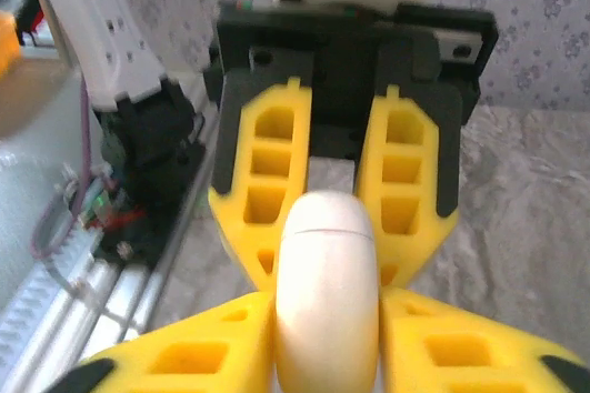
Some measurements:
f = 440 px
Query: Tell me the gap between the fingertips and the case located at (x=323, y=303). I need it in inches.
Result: 0.5 inches from the fingertips.
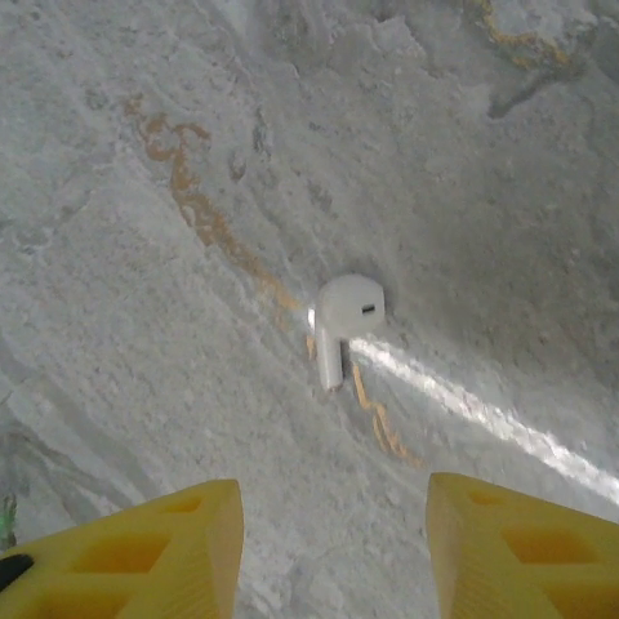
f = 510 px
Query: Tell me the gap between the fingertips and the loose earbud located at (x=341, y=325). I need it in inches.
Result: 1.6 inches from the fingertips.
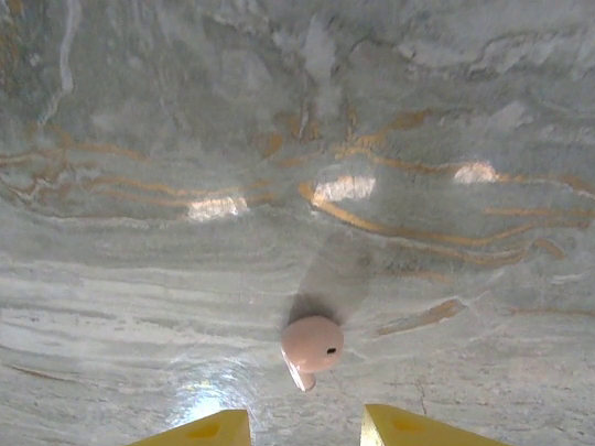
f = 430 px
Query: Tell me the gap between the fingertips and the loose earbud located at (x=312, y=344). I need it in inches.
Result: 1.0 inches from the fingertips.
